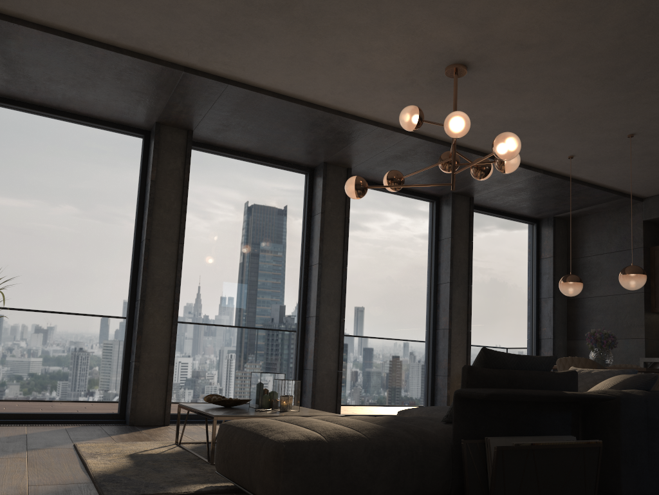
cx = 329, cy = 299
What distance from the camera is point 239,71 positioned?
187 inches

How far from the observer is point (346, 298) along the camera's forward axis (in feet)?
22.8

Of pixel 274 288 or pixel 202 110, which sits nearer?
pixel 202 110

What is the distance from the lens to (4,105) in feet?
17.6

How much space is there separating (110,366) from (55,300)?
2.68 ft

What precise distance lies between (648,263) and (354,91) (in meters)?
4.86

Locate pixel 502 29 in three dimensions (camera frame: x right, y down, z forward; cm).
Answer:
(122, -190, 400)

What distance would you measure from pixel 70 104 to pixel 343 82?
8.69 feet

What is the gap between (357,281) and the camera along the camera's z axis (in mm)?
7047

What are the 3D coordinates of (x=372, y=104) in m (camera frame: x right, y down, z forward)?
(0.39, -1.79, 5.23)

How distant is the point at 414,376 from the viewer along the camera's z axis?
24.1 feet

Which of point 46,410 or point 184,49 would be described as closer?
point 184,49

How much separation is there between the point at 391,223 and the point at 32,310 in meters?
4.26

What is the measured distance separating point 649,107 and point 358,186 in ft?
9.04

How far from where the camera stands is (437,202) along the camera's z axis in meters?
7.69

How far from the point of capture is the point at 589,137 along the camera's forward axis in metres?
5.71

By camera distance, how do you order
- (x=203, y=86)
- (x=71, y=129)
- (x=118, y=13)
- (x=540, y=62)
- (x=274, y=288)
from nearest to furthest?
(x=118, y=13) → (x=540, y=62) → (x=203, y=86) → (x=71, y=129) → (x=274, y=288)

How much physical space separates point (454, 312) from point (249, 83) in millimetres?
3936

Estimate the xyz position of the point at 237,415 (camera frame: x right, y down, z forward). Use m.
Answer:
(-0.58, 0.72, 3.54)

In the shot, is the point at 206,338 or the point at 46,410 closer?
the point at 46,410

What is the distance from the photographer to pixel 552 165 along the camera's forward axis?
6506 millimetres

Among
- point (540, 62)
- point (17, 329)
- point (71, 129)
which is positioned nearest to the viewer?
point (540, 62)

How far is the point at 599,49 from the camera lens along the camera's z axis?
419 centimetres
